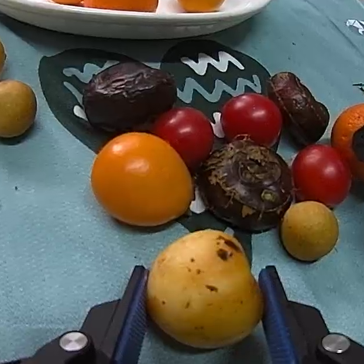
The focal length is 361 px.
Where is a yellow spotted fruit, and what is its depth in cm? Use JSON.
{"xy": [204, 290], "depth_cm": 10.0}
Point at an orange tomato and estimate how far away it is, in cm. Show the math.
Location: (142, 177)
Edge pixels: (114, 137), (166, 223)
Span in pixels = sqrt((166 - 114)^2 + (223 - 137)^2) = 100 px
True span ≈ 3.7 cm
Depth = focal length * true span / span in pixels = 361 * 3.7 / 100 = 13.4 cm
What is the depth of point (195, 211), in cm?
15.3
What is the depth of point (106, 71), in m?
0.163
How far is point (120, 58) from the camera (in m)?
0.202
